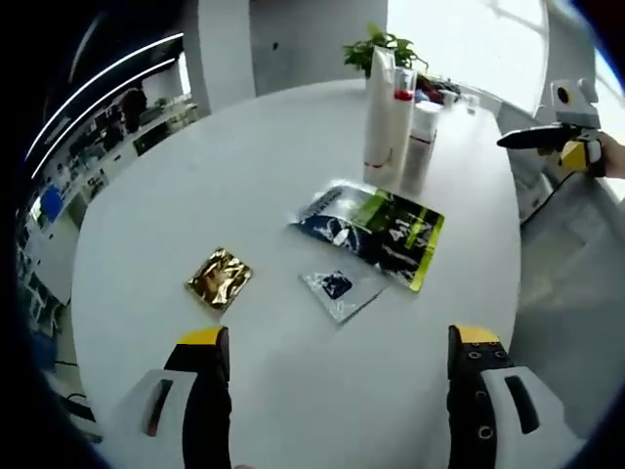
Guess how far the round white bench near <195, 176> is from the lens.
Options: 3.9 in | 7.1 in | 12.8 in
12.8 in

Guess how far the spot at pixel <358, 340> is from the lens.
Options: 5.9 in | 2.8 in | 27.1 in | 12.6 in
5.9 in

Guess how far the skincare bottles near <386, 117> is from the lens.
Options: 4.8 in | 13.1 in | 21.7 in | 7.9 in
7.9 in

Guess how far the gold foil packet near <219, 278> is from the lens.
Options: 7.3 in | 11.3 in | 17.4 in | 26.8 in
7.3 in

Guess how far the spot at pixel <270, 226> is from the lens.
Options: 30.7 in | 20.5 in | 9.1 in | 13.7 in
9.1 in

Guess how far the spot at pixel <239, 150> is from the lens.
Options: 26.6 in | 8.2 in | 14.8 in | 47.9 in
14.8 in

